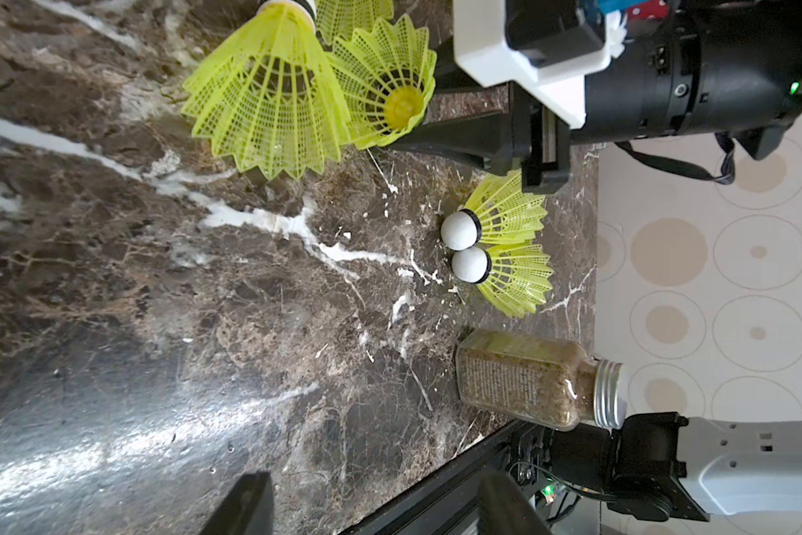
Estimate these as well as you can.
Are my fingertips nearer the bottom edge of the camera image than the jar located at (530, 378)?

yep

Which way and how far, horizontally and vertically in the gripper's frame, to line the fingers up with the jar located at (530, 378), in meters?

right 0.113 m; down 0.121 m

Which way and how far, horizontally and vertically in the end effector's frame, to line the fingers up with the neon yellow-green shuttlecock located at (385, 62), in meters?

right 0.006 m; up 0.075 m

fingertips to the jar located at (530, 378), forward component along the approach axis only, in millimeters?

approximately 167 mm

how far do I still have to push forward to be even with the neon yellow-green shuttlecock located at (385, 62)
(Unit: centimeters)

approximately 16.1 cm

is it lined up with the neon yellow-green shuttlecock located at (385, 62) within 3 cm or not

nope

